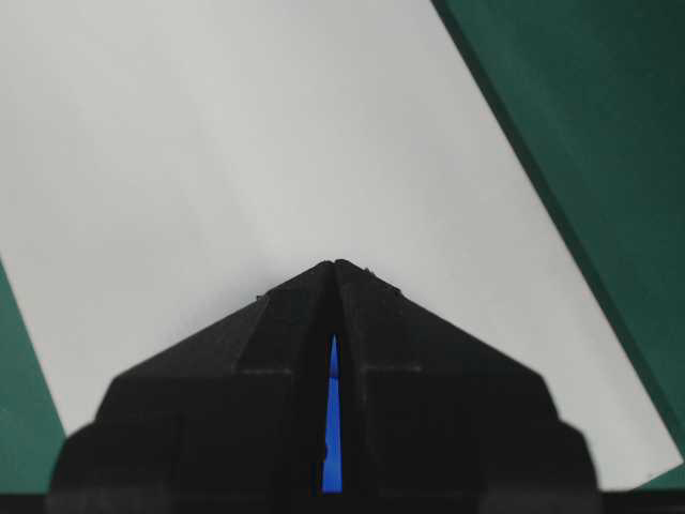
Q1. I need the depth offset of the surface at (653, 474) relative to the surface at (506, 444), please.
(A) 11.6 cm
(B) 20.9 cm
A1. (B) 20.9 cm

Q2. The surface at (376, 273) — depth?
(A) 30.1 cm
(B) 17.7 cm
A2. (A) 30.1 cm

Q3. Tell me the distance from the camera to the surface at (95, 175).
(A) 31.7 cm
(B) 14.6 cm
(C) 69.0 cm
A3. (A) 31.7 cm

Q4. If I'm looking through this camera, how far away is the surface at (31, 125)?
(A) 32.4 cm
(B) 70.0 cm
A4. (A) 32.4 cm

